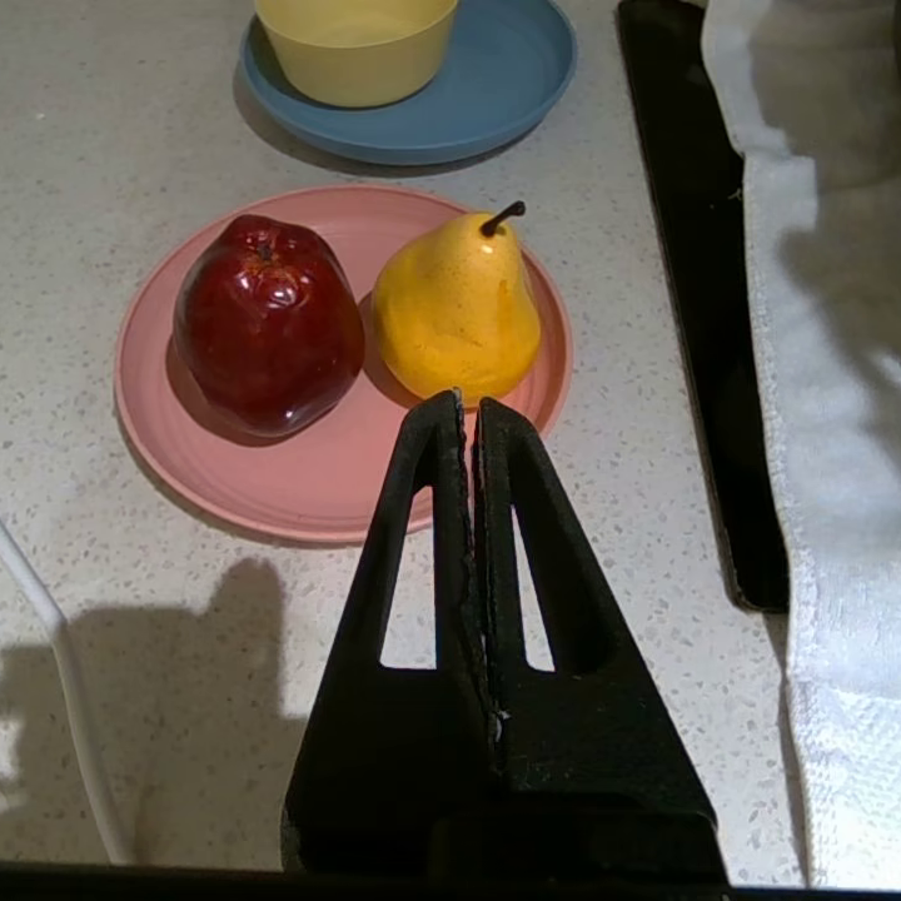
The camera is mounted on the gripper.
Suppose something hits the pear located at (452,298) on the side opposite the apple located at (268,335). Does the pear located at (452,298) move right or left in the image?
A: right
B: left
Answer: B
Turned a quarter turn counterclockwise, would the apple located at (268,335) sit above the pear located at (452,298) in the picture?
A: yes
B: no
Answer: B
